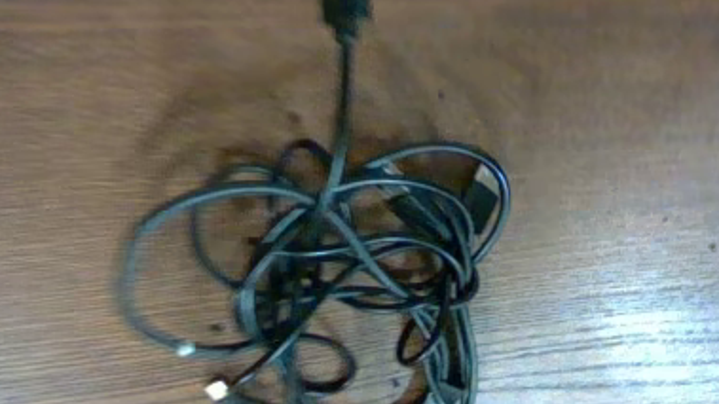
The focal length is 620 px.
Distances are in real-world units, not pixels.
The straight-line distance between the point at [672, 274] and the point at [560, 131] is 8.7 cm.
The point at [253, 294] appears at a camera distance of 23.7 cm.
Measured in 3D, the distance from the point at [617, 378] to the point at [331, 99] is 18.3 cm.
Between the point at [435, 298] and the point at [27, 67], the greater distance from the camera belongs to the point at [435, 298].
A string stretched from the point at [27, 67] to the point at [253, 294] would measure 11.5 cm.
